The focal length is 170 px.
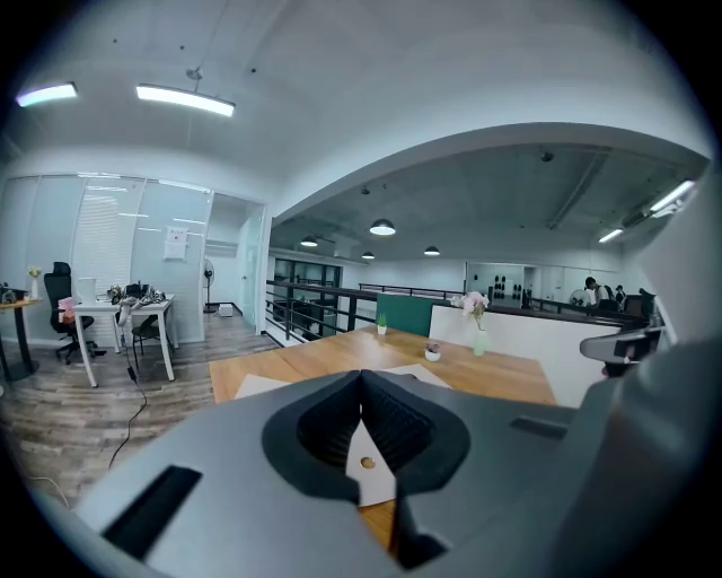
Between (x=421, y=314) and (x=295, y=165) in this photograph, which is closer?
(x=421, y=314)

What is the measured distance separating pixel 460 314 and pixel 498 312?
7.58 inches

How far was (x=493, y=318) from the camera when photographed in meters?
0.722

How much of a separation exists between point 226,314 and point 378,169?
4.470 metres

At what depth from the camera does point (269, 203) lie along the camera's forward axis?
8.687 feet

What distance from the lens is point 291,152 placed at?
256.9cm

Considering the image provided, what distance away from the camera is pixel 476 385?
18.08 inches

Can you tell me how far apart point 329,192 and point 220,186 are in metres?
1.890

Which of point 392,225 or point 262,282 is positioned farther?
point 392,225

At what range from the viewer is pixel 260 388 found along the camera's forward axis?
0.383m

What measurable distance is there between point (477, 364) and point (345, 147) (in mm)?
2269

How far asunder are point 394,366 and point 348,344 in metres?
0.268

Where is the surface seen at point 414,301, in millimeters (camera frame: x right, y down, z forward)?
(343, 90, 1049)

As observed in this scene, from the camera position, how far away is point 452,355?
70.9cm

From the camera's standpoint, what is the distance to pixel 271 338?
2625mm

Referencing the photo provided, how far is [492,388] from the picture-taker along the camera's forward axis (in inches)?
16.75

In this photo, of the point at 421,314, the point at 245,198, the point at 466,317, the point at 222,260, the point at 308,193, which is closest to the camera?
the point at 466,317

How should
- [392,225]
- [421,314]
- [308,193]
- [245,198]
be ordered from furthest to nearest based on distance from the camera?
[392,225]
[245,198]
[308,193]
[421,314]

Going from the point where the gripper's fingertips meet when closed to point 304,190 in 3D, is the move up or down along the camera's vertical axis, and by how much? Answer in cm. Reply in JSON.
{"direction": "up", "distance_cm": 142.5}

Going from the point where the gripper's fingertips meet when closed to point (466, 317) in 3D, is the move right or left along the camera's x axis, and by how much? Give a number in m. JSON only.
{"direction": "right", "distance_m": 0.555}

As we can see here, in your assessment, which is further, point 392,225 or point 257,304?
point 392,225

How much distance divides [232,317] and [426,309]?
4.391 metres

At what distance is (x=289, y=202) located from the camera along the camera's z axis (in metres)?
2.433

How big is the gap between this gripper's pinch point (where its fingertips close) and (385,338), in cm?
86.2

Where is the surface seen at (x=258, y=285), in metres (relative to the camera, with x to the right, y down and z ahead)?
(-1.751, -0.047, 2.688)

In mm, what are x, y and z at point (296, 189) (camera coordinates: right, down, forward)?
(-994, -1529, 2331)

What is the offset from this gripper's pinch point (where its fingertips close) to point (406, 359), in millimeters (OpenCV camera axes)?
(187, 250, 565)
